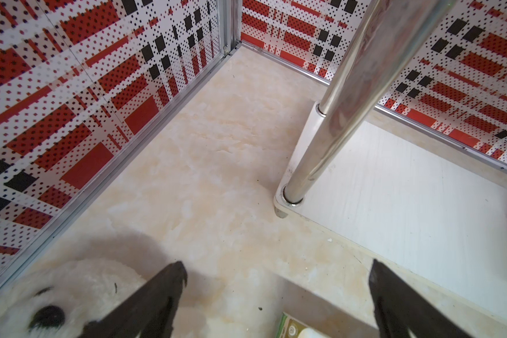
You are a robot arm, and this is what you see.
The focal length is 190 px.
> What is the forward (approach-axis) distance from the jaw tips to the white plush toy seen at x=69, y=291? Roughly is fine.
4 centimeters
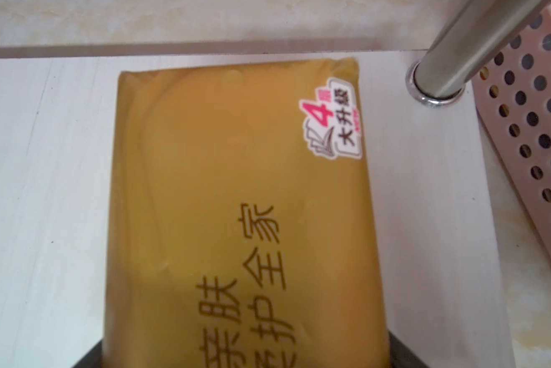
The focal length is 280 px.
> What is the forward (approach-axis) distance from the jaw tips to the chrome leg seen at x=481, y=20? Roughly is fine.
7 centimeters
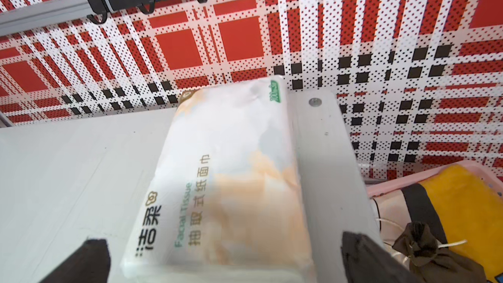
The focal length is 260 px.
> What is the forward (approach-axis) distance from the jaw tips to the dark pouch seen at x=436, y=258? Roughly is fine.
16 centimeters
